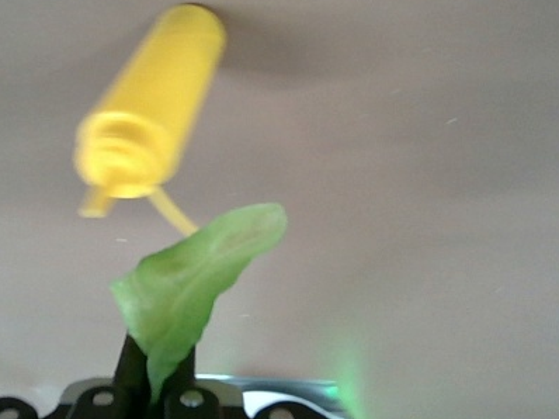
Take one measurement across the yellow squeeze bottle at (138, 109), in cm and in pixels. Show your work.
True size ≈ 4.9 cm
Opposite edges: (102, 98), (192, 126)
Apparent size = √((192 - 102)² + (126 - 98)²) = 94 px
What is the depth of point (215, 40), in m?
0.35
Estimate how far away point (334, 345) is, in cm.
56.1
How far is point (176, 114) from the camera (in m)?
0.28
